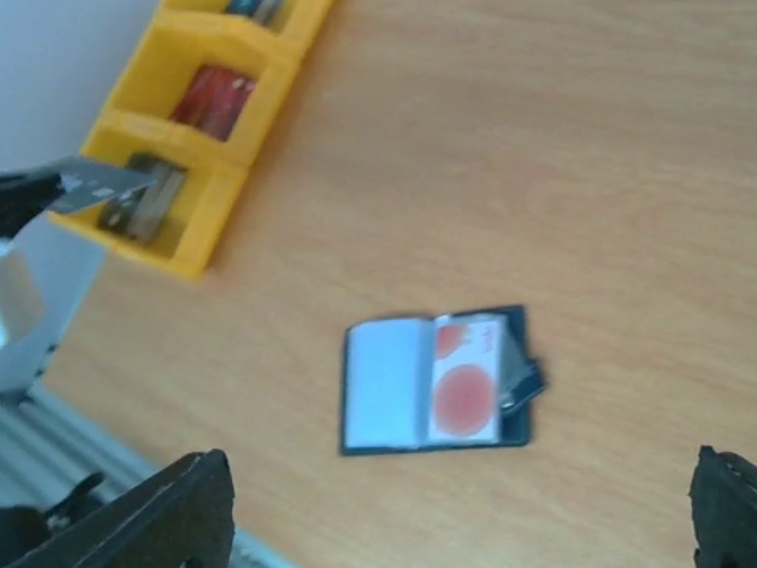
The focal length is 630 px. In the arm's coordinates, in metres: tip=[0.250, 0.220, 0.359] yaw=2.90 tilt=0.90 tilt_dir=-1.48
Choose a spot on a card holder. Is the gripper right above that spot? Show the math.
Card holder: at (388, 360)
Going straight down, the gripper lands at: (675, 509)
Gap right in the image ≈ -0.199 m
Gap up in the image ≈ 0.110 m
Image right, in the arm's axes = (cos(yaw), sin(yaw)) = (cos(2.90), sin(2.90)) = (-0.971, 0.239)
Image up, in the arm's axes = (-sin(yaw), cos(yaw)) = (-0.239, -0.971)
Move = gap right * image right + gap up * image up = -0.199 * (-0.971, 0.239) + 0.110 * (-0.239, -0.971) = (0.167, -0.154) m
New position = tip + move = (0.250, 0.220) + (0.167, -0.154) = (0.417, 0.066) m
Distance to move = sqrt(0.167^2 + (-0.154)^2) = 0.227 m
Lined up (within 0.02 m)? 0.227 >= 0.02, so no
